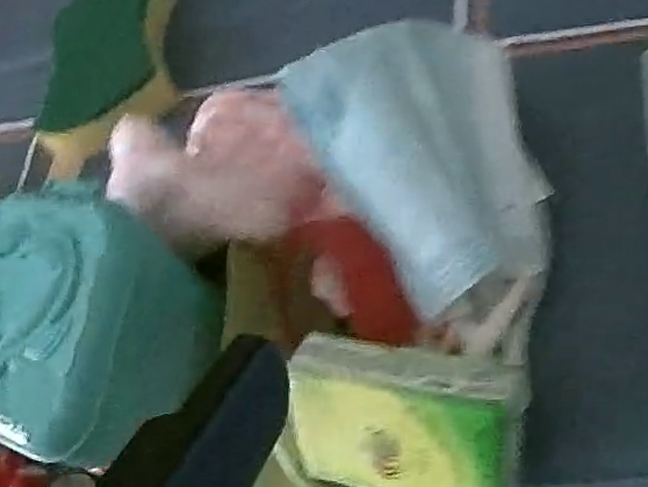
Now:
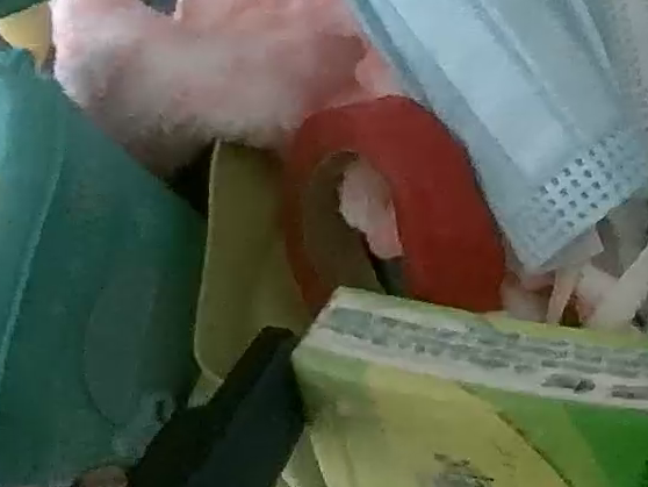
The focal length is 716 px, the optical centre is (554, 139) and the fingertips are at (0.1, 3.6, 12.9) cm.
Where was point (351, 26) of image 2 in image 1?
[316, 168]
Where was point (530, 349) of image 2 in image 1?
[418, 364]
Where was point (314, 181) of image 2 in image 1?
[295, 268]
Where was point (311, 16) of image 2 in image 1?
[292, 157]
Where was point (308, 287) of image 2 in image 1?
[291, 332]
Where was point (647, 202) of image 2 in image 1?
[500, 280]
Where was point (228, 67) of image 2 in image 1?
[238, 193]
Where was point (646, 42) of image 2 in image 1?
[505, 178]
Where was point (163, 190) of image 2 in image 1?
[192, 271]
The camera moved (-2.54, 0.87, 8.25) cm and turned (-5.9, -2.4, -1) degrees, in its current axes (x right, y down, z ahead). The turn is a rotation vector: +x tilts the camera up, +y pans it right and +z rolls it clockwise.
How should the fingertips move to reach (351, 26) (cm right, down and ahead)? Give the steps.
In image 1: (316, 168)
Lens distortion: too large to triangulate
Estimated depth ~ 15.1 cm
Right of the camera ~ -4.5 cm
Down from the camera ~ -2.5 cm
Offset = (right, down, depth) - fingertips = (-4.5, -2.5, 15.1) - (0.1, 3.6, 12.9) = (-4.6, -6.1, 2.2) cm
Would closing now pinch that exact spot? no
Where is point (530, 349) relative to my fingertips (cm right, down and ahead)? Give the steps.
In image 1: (418, 364)
Lens distortion: too large to triangulate
Estimated depth ~ 10.4 cm
Right of the camera ~ -0.4 cm
Down from the camera ~ 3.2 cm
Offset = (right, down, depth) - fingertips = (-0.4, 3.2, 10.4) - (0.1, 3.6, 12.9) = (-0.5, -0.4, -2.5) cm
Would closing now pinch that exact spot? maybe
